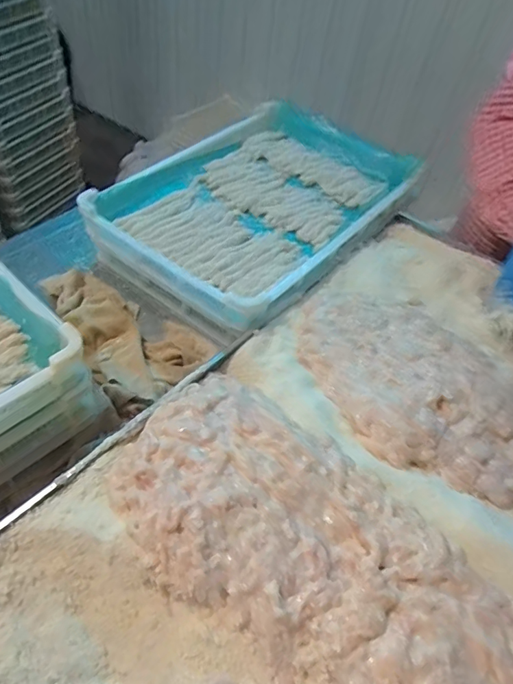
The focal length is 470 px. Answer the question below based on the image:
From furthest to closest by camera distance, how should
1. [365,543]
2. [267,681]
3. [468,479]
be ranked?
[468,479], [365,543], [267,681]

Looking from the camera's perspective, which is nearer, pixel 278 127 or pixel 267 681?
pixel 267 681

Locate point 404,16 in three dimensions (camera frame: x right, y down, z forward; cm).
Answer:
(50.4, -112.5, 187.6)

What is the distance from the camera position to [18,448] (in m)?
0.550

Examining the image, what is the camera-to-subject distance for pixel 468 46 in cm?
185.8

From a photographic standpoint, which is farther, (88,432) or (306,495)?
(88,432)

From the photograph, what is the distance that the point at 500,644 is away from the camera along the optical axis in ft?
1.481

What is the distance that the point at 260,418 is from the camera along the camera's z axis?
1.946 feet

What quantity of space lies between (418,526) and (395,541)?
32 mm

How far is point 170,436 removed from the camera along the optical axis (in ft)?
1.860

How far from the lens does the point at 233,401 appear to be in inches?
24.27

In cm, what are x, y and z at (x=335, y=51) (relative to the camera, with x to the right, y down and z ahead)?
(29.9, -114.6, 209.5)

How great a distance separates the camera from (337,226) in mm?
924

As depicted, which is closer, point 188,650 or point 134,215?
point 188,650

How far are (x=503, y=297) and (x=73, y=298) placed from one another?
0.694 meters

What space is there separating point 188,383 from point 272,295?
190mm

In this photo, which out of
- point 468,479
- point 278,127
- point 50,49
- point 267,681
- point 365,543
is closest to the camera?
point 267,681

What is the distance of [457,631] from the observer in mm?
454

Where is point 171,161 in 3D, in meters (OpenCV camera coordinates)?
(-0.174, -0.354, 0.983)

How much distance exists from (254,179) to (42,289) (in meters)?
0.479

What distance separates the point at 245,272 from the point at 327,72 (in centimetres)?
167.2

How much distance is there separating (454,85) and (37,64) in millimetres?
1488

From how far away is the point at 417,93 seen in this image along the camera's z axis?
2009mm
